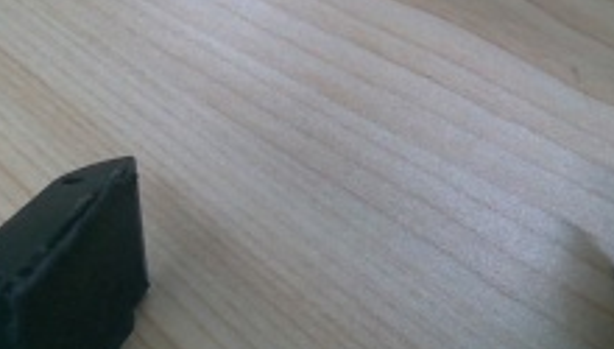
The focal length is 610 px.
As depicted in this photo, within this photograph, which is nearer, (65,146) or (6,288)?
(6,288)

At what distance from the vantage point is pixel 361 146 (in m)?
0.113

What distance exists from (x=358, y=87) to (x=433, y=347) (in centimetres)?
5.1

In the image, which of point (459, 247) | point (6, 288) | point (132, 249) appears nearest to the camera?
point (6, 288)

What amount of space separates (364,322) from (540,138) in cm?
4.8

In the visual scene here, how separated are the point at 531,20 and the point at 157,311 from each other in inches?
3.68

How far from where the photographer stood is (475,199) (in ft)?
0.354

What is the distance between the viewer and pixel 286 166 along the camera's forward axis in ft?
0.368

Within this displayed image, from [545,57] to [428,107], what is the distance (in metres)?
0.028

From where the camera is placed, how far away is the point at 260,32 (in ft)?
0.413

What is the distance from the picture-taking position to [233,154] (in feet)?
0.373

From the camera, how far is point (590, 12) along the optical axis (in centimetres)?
12.6

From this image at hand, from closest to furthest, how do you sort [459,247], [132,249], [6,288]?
1. [6,288]
2. [132,249]
3. [459,247]

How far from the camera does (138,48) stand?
12.5 cm

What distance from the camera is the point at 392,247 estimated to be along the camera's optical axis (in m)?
0.105

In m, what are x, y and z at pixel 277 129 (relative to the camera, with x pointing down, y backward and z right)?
(-0.009, -0.116, -0.005)

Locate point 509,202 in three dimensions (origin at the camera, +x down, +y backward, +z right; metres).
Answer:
(0.005, -0.108, 0.036)

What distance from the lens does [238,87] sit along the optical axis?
120 millimetres

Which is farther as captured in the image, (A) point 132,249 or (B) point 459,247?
(B) point 459,247

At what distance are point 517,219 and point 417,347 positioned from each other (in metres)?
0.029

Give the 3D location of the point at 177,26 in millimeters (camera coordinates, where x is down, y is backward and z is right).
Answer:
(-31, -127, -27)

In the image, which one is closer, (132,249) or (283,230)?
(132,249)

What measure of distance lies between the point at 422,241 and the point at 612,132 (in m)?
0.044
